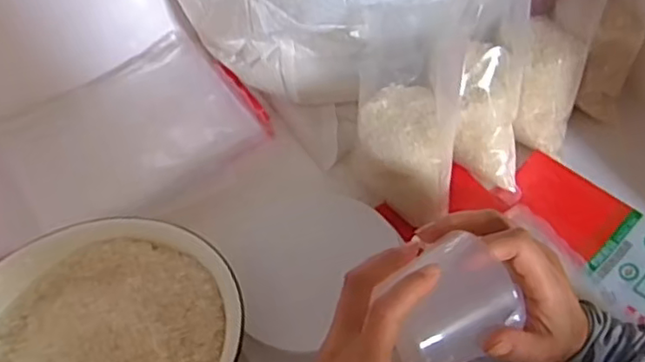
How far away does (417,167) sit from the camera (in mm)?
499

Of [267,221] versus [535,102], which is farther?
[267,221]

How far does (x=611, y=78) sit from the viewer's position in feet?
1.889

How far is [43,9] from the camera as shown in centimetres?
72.2

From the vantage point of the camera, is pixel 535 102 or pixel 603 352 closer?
pixel 603 352

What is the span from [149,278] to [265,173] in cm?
16.3

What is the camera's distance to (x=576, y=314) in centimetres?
39.2

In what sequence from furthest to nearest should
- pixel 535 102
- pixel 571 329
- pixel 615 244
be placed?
pixel 535 102 > pixel 615 244 > pixel 571 329

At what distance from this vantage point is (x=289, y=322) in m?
0.617

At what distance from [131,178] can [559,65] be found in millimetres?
393

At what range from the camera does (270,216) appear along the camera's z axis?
0.625 metres

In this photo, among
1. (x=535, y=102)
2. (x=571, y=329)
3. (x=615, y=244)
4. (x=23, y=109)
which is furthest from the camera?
(x=23, y=109)

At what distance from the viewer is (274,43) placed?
1.994 feet

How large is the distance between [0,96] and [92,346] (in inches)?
13.09

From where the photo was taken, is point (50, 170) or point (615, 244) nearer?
point (615, 244)

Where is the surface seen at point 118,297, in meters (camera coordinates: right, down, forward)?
(-0.146, 0.087, 0.494)

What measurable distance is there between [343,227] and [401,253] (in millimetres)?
238

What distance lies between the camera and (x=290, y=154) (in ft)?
2.033

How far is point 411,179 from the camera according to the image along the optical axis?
50.7cm

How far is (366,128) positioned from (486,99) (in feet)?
0.336

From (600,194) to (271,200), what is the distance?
304 mm

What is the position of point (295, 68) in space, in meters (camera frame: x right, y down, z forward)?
(-0.020, -0.101, 0.607)

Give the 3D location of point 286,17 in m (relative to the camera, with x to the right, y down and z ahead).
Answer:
(-0.025, -0.128, 0.533)
